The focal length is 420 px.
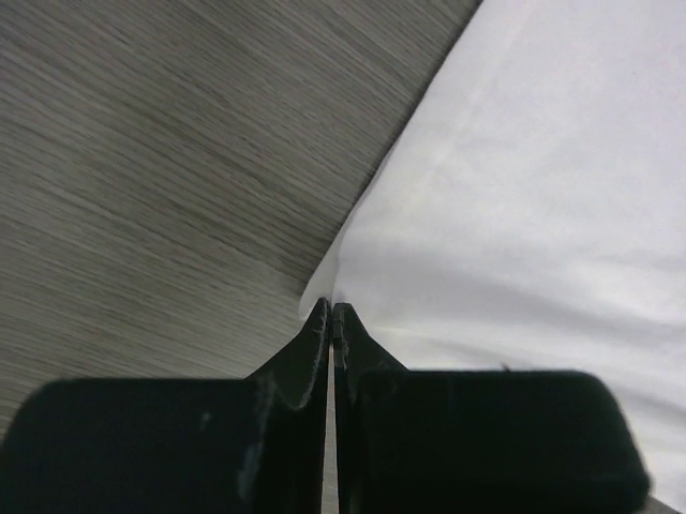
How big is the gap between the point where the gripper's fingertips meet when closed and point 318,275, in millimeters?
45

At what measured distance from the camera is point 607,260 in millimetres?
232

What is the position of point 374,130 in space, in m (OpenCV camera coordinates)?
(0.013, -0.055, 0.178)

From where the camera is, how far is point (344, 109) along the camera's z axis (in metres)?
0.172

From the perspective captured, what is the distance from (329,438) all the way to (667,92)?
246 millimetres

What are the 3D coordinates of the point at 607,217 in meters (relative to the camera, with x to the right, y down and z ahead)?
(0.140, -0.022, 0.222)

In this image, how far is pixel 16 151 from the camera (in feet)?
0.488

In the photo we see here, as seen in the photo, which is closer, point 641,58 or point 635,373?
point 641,58

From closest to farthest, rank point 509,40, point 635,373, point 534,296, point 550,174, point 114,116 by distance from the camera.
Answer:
point 114,116
point 509,40
point 550,174
point 534,296
point 635,373

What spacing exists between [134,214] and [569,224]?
8.15 inches

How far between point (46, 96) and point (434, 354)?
7.85 inches

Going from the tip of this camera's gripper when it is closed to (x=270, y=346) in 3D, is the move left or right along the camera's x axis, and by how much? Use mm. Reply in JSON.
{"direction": "left", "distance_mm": 31}

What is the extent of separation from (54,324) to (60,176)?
6.2 cm

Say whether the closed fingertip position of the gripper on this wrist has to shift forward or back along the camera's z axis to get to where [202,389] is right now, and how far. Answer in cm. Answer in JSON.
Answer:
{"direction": "back", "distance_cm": 11.6}

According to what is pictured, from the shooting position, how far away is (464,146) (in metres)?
0.189

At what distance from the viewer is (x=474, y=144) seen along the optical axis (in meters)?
0.190

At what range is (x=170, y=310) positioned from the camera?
181 mm

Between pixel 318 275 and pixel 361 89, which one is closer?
pixel 361 89

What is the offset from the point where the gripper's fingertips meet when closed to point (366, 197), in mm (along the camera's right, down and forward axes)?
(13, -46, 37)

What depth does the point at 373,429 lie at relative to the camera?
0.041 metres

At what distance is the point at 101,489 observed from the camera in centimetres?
2.8

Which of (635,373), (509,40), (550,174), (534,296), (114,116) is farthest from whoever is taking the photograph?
(635,373)

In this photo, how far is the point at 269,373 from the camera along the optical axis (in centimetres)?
8.5

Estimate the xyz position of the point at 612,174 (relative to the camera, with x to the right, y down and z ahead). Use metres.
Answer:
(0.138, -0.044, 0.214)

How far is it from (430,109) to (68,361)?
18.9cm

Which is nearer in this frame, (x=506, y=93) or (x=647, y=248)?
(x=506, y=93)

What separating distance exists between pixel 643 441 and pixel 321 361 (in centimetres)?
6.9
